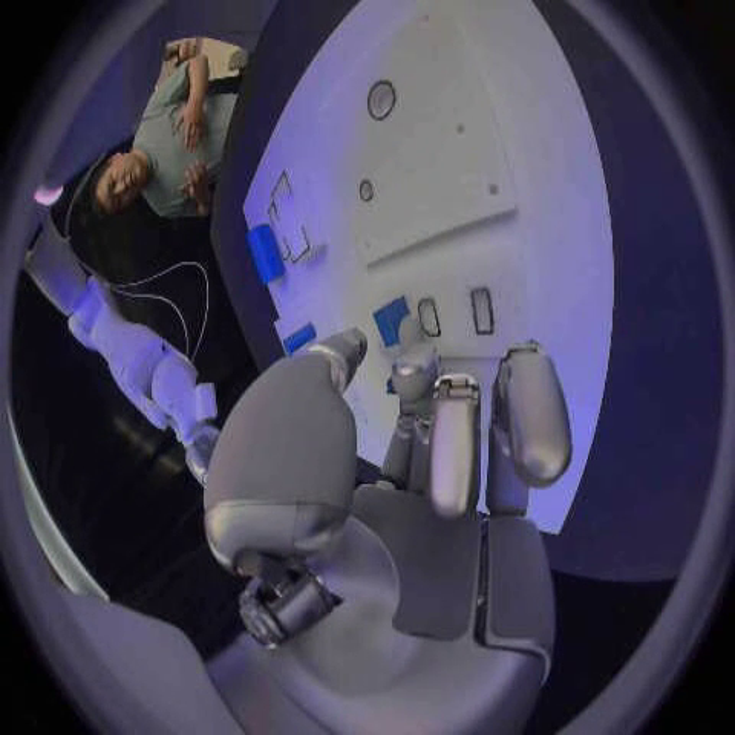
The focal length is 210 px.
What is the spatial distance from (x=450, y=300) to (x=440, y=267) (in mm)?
18

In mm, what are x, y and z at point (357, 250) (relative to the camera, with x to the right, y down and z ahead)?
(-11, -75, 157)

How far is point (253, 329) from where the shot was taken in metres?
0.43

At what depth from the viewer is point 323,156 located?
0.13 m

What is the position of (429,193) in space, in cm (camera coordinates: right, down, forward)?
(3.4, -8.0, 10.1)

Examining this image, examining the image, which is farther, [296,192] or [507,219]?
[296,192]

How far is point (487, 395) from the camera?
13.8cm

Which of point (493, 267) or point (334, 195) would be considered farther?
point (334, 195)

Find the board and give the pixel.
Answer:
[506, 124]

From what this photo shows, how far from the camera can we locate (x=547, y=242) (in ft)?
0.25

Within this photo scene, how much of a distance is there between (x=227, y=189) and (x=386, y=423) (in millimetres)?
421

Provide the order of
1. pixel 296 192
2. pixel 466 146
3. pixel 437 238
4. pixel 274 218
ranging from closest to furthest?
pixel 466 146, pixel 437 238, pixel 296 192, pixel 274 218

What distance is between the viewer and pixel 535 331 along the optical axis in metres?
0.10

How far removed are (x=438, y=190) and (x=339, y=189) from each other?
0.270 feet

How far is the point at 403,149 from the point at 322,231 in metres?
0.10

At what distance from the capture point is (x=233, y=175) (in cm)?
24.3

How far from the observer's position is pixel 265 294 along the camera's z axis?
0.32 metres

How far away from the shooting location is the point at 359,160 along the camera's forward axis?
4.61 inches
